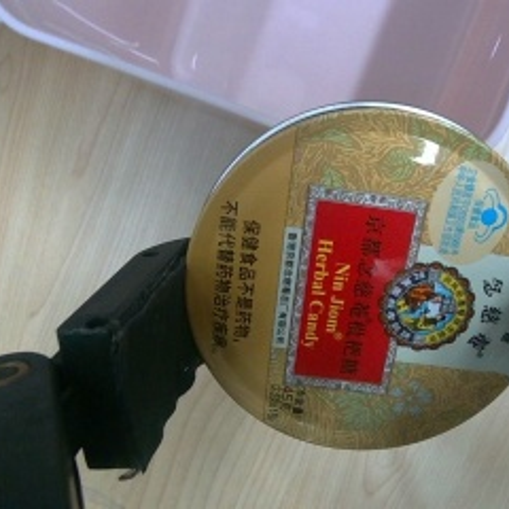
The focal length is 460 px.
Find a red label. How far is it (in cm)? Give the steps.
Location: (361, 236)
Opposite edges: (342, 379), (366, 207)
Span in the image = √((366 - 342)² + (379 - 207)²) = 174 px
Physical span ≈ 3.4 cm
Distance = focal length · physical span / span in the image = 460 · 3.4 / 174 = 9.0 cm
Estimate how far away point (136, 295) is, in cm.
7.4
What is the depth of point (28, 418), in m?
0.056
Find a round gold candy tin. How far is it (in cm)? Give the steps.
Location: (367, 274)
Opposite edges: (369, 104), (369, 448)
Span in the image = 448 - 104 = 344 px
Physical span ≈ 6.7 cm
Distance = focal length · physical span / span in the image = 460 · 6.7 / 344 = 9.0 cm
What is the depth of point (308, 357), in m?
0.089
